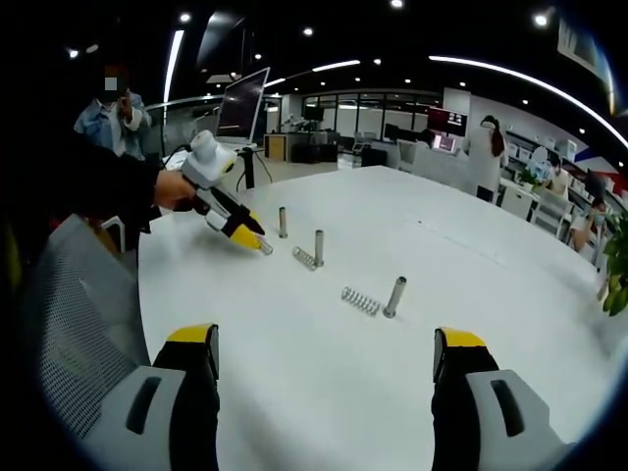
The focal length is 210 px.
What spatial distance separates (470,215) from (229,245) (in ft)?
2.338

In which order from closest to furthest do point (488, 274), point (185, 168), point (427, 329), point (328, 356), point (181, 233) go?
point (328, 356) → point (427, 329) → point (185, 168) → point (488, 274) → point (181, 233)

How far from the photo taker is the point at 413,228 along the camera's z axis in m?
0.454

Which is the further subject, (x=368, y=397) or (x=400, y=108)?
(x=400, y=108)

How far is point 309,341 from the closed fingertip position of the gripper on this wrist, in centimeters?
9.6

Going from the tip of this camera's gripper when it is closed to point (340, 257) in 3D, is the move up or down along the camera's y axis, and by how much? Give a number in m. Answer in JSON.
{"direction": "up", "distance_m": 0.032}

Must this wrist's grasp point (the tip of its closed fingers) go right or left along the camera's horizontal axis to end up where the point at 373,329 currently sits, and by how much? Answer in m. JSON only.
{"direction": "right", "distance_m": 0.055}

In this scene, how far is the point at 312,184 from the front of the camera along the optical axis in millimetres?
706

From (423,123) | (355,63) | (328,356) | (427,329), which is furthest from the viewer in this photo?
(423,123)

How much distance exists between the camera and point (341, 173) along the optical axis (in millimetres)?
898

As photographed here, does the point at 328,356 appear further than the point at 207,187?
No

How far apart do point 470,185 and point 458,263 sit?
1015 mm

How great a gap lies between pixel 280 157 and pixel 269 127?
154.1 centimetres

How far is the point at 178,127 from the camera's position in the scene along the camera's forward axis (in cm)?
412.8

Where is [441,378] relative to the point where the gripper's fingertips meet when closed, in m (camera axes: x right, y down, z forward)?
(0.039, -0.012, -0.072)

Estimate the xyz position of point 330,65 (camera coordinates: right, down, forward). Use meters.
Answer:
(0.172, -4.114, 3.627)

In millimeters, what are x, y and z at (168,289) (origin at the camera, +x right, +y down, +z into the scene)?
(-233, 76, 244)

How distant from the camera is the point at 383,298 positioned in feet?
0.873

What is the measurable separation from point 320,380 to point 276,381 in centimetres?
4.2

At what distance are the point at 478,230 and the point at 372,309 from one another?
0.464 meters

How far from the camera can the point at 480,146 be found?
161.0 centimetres

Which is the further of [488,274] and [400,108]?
[400,108]

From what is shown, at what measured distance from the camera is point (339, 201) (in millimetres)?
572

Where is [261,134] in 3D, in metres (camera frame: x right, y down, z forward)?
(-1.780, -3.041, 5.312)

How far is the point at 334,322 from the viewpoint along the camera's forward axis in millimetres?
231

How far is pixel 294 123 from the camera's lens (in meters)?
4.622

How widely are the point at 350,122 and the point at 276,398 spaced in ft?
21.451
